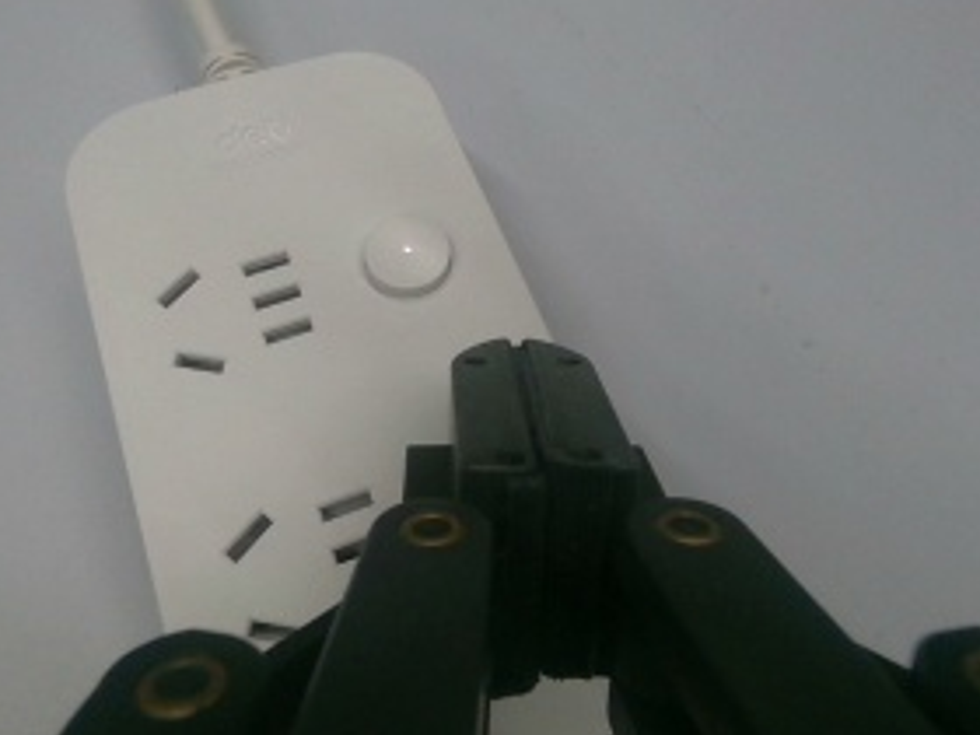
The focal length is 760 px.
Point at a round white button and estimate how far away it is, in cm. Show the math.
Position in the image: (404, 257)
Edges: (362, 257), (449, 257)
Apparent span = 449 - 362 = 87 px
Real span ~ 1.4 cm
Distance = focal length * real span / apparent span = 760 * 1.4 / 87 = 12.2 cm
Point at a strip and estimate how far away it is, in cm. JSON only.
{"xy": [271, 341], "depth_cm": 11.8}
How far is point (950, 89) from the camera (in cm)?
18.7
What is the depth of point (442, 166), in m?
0.132
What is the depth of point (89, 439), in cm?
14.3
